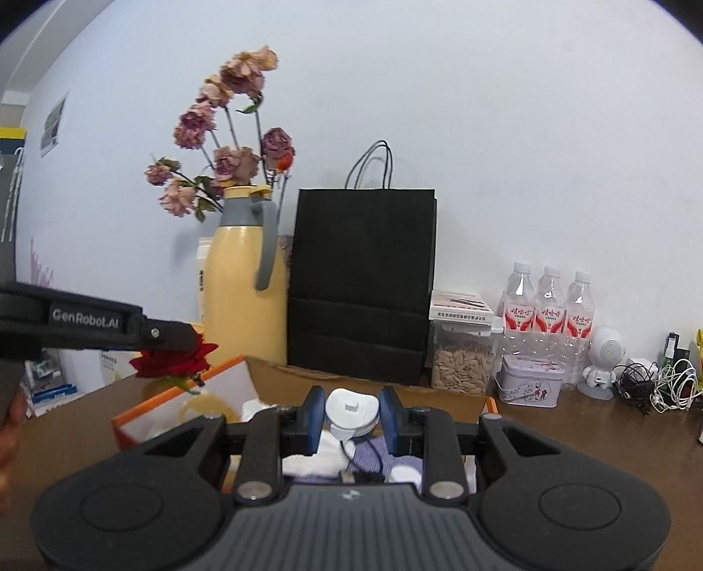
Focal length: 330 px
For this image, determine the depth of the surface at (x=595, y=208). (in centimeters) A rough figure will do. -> 49 cm
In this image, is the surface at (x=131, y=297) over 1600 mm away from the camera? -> no
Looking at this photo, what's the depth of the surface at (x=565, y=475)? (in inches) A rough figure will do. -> 2 in
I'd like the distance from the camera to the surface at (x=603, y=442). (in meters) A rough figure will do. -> 0.34 m
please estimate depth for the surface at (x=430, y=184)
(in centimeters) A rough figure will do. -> 58 cm
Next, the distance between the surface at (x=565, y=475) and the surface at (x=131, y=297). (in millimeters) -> 1166 mm
